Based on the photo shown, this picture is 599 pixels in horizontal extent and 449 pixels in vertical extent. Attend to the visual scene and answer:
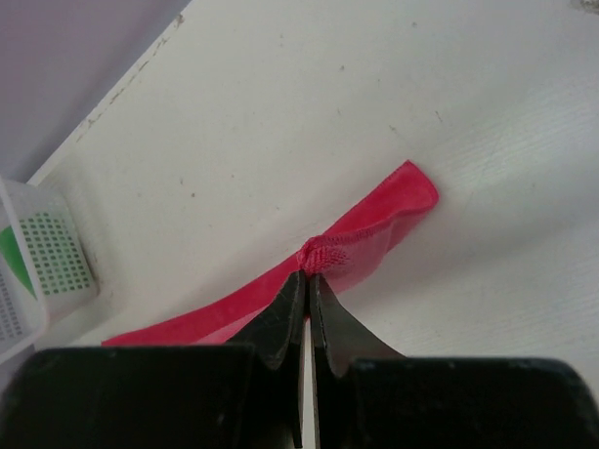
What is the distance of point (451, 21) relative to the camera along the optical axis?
1.067 feet

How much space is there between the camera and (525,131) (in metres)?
0.305

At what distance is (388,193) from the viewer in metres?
0.363

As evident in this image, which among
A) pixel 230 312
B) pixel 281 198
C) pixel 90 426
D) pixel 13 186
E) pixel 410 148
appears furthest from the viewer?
pixel 13 186

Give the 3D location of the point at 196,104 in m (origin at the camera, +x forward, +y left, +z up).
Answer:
(0.484, 0.127, 0.149)

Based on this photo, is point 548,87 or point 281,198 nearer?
point 548,87

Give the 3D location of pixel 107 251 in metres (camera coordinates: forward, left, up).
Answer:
(0.614, 0.303, -0.043)

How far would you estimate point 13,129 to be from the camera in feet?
1.920

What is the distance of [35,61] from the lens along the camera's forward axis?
48.5cm

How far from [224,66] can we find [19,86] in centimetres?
28.3

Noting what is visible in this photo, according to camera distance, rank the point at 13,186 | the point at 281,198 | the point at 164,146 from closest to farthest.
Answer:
the point at 281,198, the point at 164,146, the point at 13,186

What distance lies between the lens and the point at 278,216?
43.9 centimetres

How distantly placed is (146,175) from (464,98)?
1.383 feet

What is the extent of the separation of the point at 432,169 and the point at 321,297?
0.885 feet

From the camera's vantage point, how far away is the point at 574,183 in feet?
0.954

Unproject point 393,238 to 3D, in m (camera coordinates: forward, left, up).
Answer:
(0.361, -0.089, -0.013)

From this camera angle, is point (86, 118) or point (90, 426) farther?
point (86, 118)

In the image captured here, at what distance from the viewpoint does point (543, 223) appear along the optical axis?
0.997 feet

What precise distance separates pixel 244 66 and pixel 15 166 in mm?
488

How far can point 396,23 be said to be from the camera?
34.9 centimetres

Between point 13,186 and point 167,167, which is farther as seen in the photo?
point 13,186

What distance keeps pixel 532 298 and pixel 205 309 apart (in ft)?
1.243

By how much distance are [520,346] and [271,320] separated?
313 millimetres
